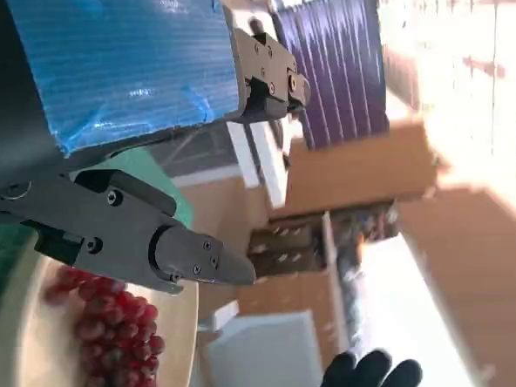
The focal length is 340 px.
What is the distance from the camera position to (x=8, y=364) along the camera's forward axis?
7.70 inches

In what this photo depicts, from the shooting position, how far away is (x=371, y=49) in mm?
1247

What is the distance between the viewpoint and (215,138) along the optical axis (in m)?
1.643

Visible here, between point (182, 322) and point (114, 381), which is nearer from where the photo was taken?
point (114, 381)

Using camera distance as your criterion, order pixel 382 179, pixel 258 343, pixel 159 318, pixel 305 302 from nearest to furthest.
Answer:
pixel 159 318 < pixel 258 343 < pixel 305 302 < pixel 382 179

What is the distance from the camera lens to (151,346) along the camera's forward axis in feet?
1.047

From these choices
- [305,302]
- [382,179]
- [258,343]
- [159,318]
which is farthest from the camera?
[382,179]

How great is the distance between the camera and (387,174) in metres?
3.205

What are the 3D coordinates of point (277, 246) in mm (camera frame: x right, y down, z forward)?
(171, 465, 3020)

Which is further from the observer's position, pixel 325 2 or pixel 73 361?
pixel 325 2

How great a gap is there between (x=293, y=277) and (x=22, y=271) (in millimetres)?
2456

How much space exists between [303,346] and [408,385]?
0.837 metres

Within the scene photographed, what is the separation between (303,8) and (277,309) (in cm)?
182.2

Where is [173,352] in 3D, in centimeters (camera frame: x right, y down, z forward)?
(-9.7, 18.4, 38.9)

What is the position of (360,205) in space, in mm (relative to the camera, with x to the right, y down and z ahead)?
(963, 120, 3246)

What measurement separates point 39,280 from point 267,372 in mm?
990

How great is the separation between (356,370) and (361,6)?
123.4 centimetres

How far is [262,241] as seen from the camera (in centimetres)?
313.1

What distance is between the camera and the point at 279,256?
2.867 metres

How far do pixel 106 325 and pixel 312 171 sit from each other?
125.75 inches

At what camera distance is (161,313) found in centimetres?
40.3

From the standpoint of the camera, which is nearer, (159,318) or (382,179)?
(159,318)

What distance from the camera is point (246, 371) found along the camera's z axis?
1.076 m
